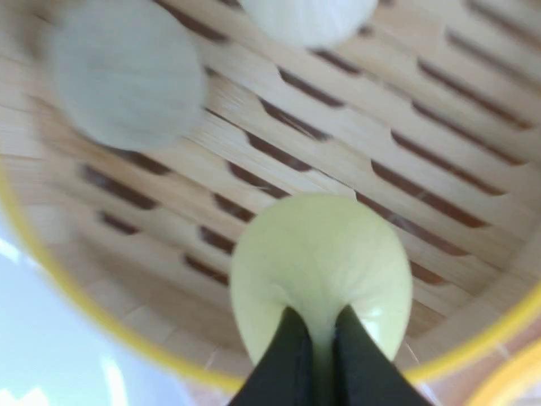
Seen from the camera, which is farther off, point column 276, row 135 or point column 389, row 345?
Point column 276, row 135.
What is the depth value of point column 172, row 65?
222 mm.
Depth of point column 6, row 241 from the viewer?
254 mm.
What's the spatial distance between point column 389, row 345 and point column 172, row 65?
154 mm.
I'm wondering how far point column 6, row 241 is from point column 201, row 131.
112 mm.
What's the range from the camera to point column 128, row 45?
222 mm.
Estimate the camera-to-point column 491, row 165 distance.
219 mm.
